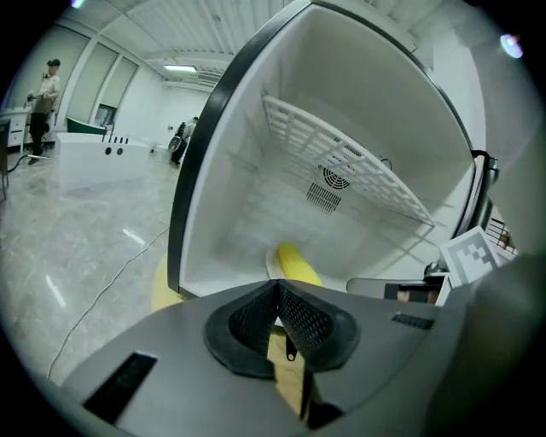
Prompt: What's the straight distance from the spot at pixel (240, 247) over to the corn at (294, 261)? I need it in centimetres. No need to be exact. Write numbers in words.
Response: Twelve centimetres.

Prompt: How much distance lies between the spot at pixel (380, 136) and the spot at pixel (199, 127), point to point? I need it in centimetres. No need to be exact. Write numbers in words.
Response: Thirty-nine centimetres.

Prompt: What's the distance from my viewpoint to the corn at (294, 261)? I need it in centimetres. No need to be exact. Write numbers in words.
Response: Twenty-four centimetres.

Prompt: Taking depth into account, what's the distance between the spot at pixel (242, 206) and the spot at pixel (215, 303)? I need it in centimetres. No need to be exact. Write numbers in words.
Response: Twenty-six centimetres.

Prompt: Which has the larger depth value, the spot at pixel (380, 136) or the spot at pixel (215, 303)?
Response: The spot at pixel (380, 136).

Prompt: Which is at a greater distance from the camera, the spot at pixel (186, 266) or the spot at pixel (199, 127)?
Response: The spot at pixel (186, 266).

